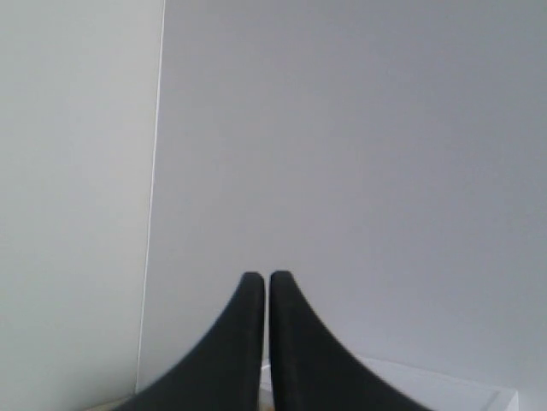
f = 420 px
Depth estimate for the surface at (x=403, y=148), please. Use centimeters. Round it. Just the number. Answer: 68
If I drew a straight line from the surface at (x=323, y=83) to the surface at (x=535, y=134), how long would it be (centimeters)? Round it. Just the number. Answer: 34
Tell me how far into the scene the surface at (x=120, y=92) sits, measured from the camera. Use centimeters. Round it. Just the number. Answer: 92
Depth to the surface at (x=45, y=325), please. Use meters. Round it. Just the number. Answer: 0.84
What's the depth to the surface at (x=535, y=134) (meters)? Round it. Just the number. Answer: 0.58
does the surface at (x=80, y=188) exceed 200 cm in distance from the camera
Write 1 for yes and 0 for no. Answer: 0
